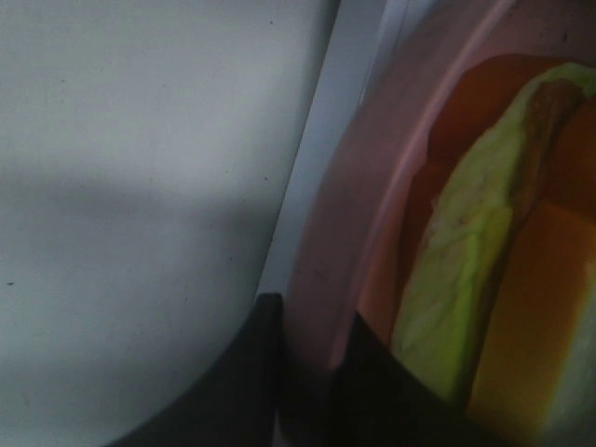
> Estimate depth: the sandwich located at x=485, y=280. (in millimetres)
Estimated at 110mm.
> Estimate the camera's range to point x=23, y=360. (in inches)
It's about 6.4in away.
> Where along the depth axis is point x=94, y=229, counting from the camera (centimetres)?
It's 16.5cm away.
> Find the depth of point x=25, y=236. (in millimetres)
Its depth is about 155mm.
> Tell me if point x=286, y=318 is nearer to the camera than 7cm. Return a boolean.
False
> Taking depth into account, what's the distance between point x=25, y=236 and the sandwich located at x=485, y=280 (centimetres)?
I'd say 14.2cm.
